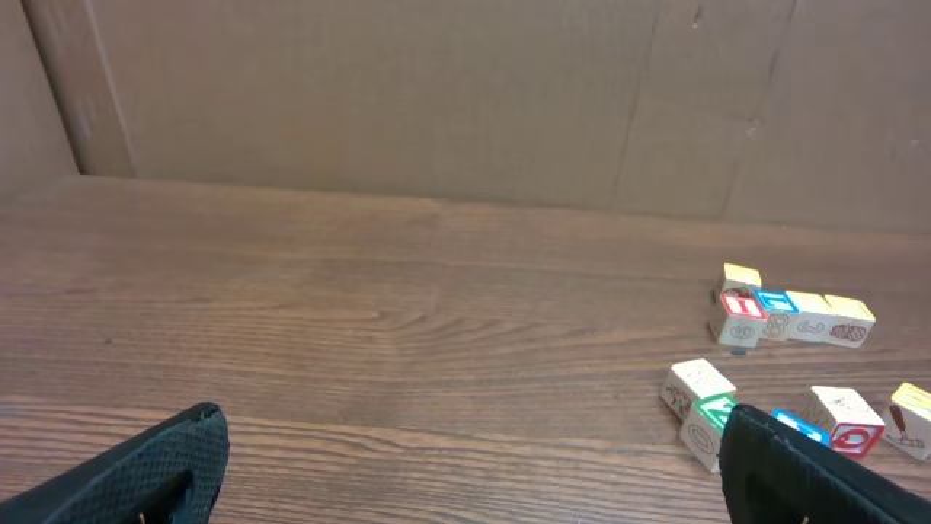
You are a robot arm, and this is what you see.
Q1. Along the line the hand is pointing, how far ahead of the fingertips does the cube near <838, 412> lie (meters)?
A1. It's 0.151 meters.

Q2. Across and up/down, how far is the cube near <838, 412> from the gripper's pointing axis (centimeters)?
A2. The sideways and vertical offset from the gripper's axis to the cube near <838, 412> is 23.2 centimeters to the right and 14.0 centimeters down.

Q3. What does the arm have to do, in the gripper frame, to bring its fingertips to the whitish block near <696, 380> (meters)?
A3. Shift 0.151 meters to the right, 0.134 meters down and 0.174 meters forward.

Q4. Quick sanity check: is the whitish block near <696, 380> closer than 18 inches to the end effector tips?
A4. yep

